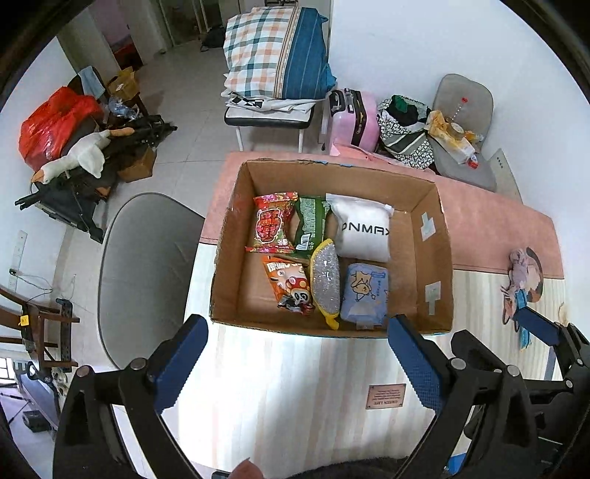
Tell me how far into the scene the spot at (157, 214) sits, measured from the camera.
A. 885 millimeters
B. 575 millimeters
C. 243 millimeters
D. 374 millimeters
D. 374 millimeters
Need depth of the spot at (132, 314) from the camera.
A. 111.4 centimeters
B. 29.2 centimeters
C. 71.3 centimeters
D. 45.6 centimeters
B. 29.2 centimeters
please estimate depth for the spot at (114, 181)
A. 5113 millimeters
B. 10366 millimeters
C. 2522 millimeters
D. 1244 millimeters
D. 1244 millimeters
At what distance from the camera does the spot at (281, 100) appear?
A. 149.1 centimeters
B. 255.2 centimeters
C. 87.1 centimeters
C. 87.1 centimeters
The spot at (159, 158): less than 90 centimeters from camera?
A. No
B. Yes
A. No
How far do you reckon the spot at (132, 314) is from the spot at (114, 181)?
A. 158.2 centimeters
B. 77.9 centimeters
A. 158.2 centimeters
